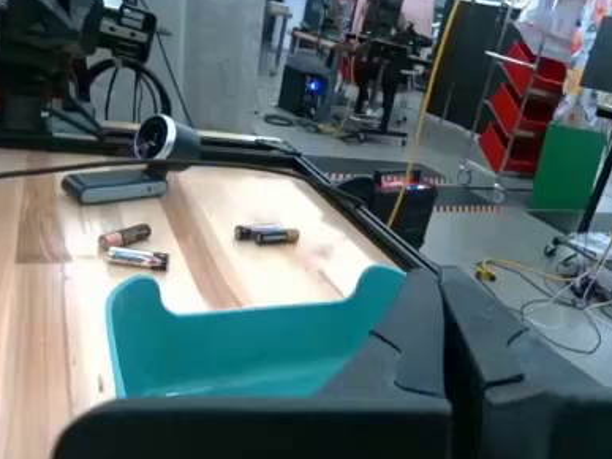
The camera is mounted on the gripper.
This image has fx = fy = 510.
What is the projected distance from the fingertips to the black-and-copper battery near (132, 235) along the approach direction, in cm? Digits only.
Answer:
34.4
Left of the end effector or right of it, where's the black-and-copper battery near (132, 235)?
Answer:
left
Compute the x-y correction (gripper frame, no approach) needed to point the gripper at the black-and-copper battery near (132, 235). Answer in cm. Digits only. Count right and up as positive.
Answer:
[-24.3, -13.9]
